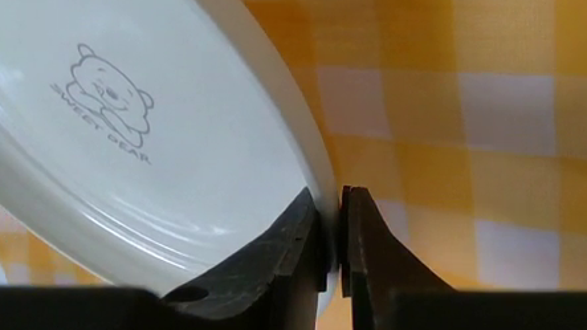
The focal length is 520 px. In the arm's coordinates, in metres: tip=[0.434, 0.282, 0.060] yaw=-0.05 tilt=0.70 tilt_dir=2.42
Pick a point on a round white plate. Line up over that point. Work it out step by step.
Round white plate: at (107, 90)
Going straight down, the gripper lands at: (391, 155)
Error right in the image ≈ -0.080 m
Error up in the image ≈ 0.021 m
Image right, in the arm's axes = (cos(yaw), sin(yaw)) = (cos(-0.05), sin(-0.05)) = (0.999, -0.050)
Image up, in the arm's axes = (-sin(yaw), cos(yaw)) = (0.050, 0.999)
Move = error right × image right + error up × image up = -0.080 × (0.999, -0.050) + 0.021 × (0.050, 0.999) = (-0.079, 0.025) m
Target = tip + move = (0.434, 0.282) + (-0.079, 0.025) = (0.355, 0.307) m
Distance to move = √((-0.079)² + 0.025²) = 0.083 m
Lined up before the move (within 0.02 m)? 0.083 ≥ 0.02, so no
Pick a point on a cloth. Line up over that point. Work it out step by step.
Cloth: at (513, 9)
Going straight down, the gripper lands at: (391, 155)
Error right in the image ≈ 0.034 m
Error up in the image ≈ 0.053 m
Image right, in the arm's axes = (cos(yaw), sin(yaw)) = (cos(-0.05), sin(-0.05)) = (0.999, -0.050)
Image up, in the arm's axes = (-sin(yaw), cos(yaw)) = (0.050, 0.999)
Move = error right × image right + error up × image up = 0.034 × (0.999, -0.050) + 0.053 × (0.050, 0.999) = (0.037, 0.051) m
Target = tip + move = (0.434, 0.282) + (0.037, 0.051) = (0.471, 0.333) m
Distance to move = √(0.037² + 0.051²) = 0.063 m
Lined up before the move (within 0.02 m)? 0.063 ≥ 0.02, so no
